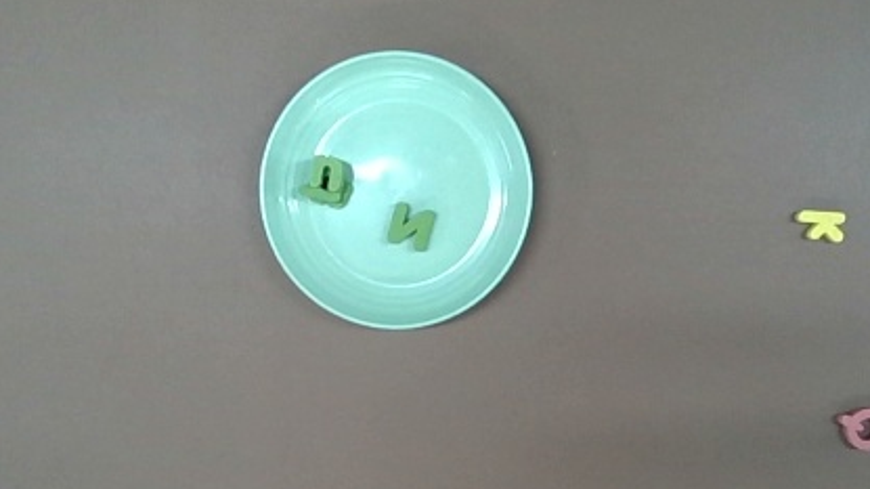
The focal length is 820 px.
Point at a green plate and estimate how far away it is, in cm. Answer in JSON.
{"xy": [430, 141], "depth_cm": 60.3}
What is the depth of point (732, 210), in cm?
60.4
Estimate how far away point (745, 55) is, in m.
0.587
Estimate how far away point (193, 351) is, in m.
0.642
